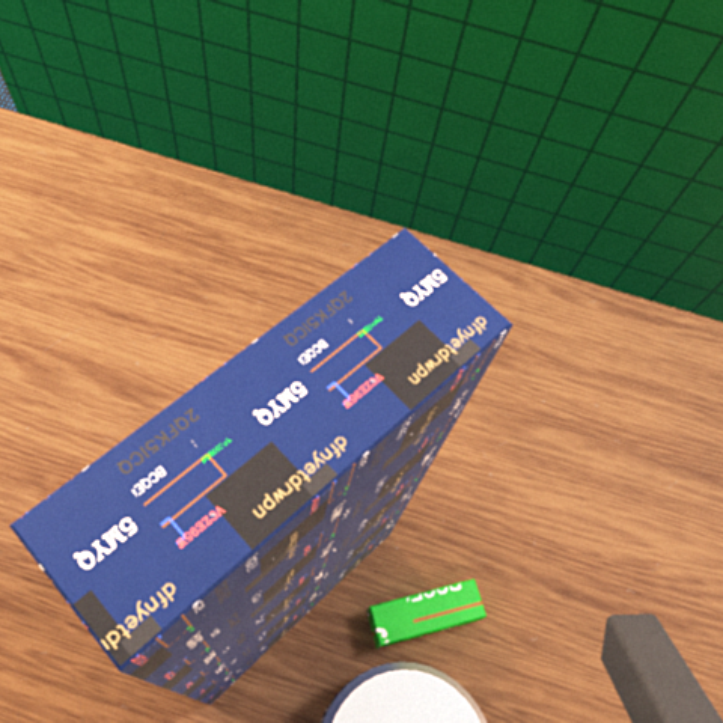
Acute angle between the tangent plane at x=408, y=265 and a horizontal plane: 0 deg
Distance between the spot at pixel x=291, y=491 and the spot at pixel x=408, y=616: 24 cm
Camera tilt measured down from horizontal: 63 deg
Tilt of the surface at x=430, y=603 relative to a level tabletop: 0 deg
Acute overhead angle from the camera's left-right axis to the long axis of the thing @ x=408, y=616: 15 deg
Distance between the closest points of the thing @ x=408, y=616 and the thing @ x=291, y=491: 2 cm
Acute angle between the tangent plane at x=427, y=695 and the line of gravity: 90 deg
